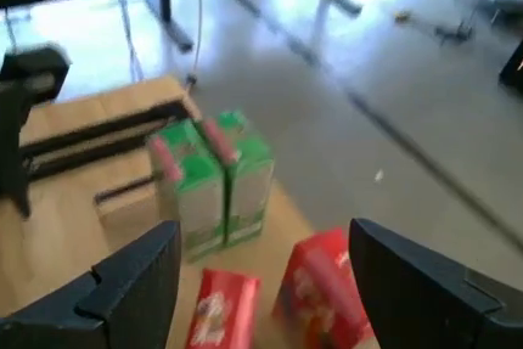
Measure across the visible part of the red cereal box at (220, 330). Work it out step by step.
True size ≈ 3.7 cm
Opposite edges: (189, 326), (252, 335)
Apparent size = √((252 − 189)² + (335 − 326)²) = 64 px
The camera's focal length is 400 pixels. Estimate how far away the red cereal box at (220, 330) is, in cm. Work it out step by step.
Distance = focal length × true size / apparent size = 400 × 3.7 / 64 = 23.1 cm
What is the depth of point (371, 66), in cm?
247.3
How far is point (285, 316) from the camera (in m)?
0.333
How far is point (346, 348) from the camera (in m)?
0.258
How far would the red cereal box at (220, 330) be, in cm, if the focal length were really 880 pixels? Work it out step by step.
Distance = focal length × true size / apparent size = 880 × 3.7 / 64 = 50.9 cm
